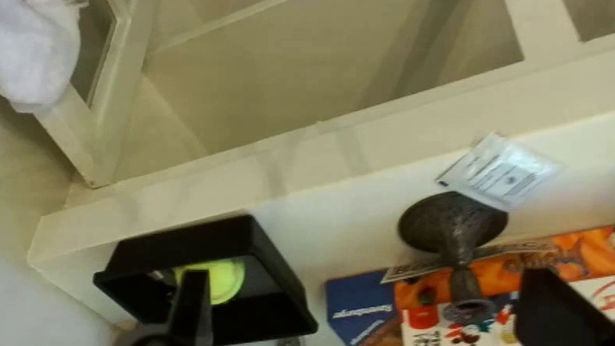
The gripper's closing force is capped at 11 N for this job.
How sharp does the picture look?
Soft and slightly blurry
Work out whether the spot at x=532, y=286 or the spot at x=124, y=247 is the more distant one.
spot at x=124, y=247
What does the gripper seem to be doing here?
Possibly reaching toward items on a shelf
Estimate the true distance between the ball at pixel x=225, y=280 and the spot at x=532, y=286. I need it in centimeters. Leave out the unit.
37.4
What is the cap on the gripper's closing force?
11 N
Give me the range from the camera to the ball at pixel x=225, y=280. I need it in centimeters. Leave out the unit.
49.9
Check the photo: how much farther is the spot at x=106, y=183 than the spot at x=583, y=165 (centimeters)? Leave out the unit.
18.5
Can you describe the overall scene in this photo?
A pale shelf or cabinet is seen at a tilt, with a black open container holding a round yellow-green object. Nearby are a dark goblet-shaped item, a small white packet and some colourful boxes, one with Ravensburger branding. A white cloth or bag shows at the upper left, and dark gripper parts show along the bottom edge.
